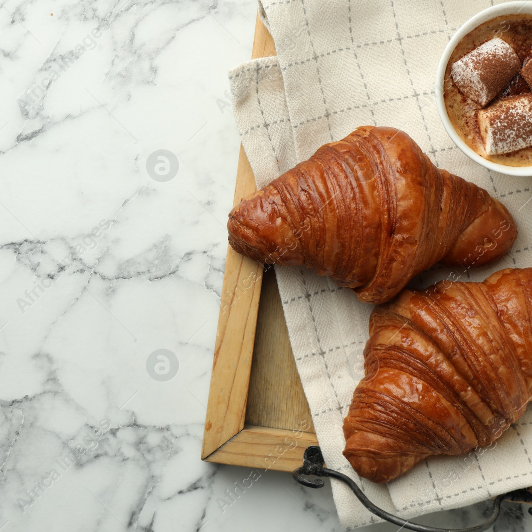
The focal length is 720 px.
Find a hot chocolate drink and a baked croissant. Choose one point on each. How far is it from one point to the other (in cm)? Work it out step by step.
Hot chocolate drink: at (527, 77), depth ≈ 36.8 cm
Baked croissant: at (370, 215), depth ≈ 37.6 cm
Offset in the image plane ≈ 10.6 cm
Depth offset = 37.6 - 36.8 = 0.8 cm
Distance = √(offset in the image plane² + depth offset²) = √(10.6² + 0.8²) = 10.6 cm
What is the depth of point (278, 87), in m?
0.426
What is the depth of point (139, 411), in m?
0.464
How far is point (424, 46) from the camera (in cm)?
42.1
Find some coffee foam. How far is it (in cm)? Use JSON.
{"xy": [525, 48], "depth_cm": 37.9}
